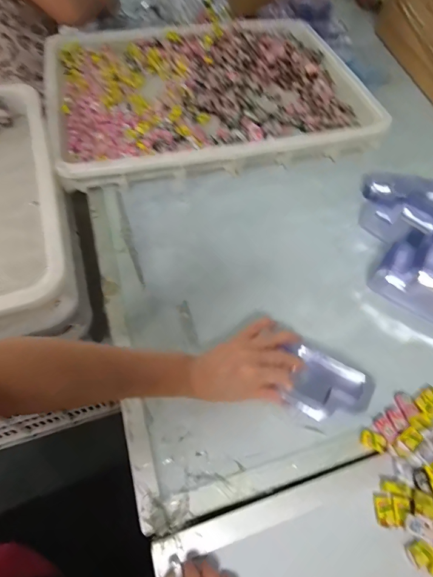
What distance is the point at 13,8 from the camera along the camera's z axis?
78.5cm

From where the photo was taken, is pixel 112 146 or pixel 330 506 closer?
pixel 330 506

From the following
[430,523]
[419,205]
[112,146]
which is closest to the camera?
[430,523]

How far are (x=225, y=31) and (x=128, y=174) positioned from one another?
55.8cm

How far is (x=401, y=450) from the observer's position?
0.41 m

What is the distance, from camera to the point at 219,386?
392mm

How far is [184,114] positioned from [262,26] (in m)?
0.41

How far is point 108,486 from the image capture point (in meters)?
0.52

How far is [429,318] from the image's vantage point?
1.719 feet

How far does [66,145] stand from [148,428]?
522mm

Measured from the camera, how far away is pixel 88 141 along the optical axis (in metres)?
0.65

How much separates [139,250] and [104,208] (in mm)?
134

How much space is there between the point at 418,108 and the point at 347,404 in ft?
2.53

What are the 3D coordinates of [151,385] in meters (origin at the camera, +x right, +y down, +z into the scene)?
(-0.068, 0.102, 0.369)

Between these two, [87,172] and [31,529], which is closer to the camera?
[31,529]

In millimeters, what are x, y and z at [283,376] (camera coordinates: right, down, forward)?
(77, 101, 402)

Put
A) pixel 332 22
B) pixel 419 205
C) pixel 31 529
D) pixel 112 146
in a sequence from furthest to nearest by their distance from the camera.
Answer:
pixel 332 22, pixel 112 146, pixel 419 205, pixel 31 529

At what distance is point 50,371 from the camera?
31.4 centimetres

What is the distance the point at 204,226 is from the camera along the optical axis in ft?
1.92

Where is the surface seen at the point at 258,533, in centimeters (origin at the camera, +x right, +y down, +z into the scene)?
(4.3, 25.3, 36.4)

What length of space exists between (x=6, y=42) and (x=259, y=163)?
0.69 meters

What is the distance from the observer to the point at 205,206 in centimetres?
61.2

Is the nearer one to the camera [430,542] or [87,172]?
[430,542]
